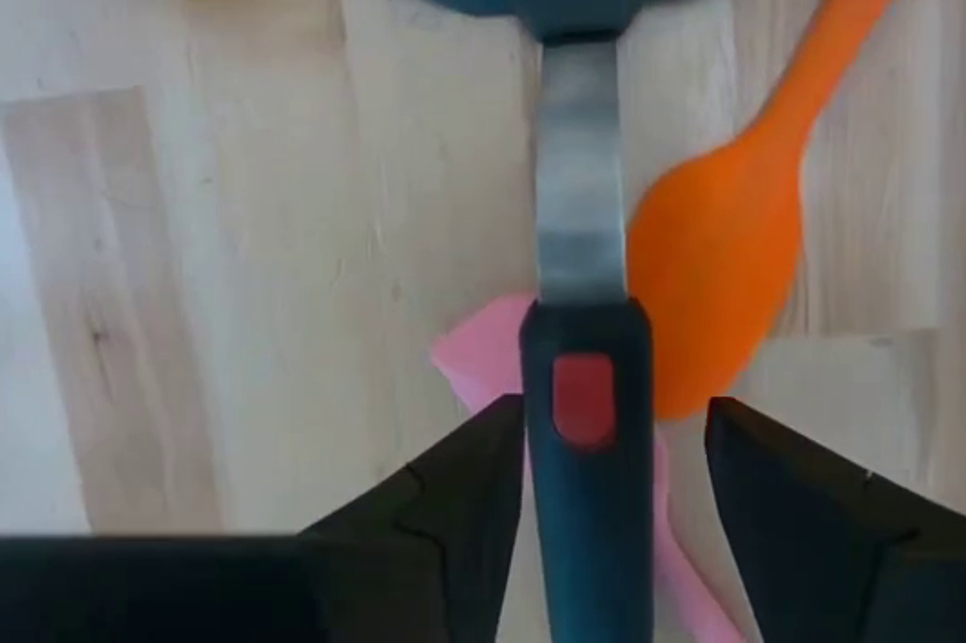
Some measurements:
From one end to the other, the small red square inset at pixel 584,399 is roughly 1.9 cm.
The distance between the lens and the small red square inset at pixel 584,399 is 11.3 cm.
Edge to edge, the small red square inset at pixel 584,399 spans 1.2 cm.
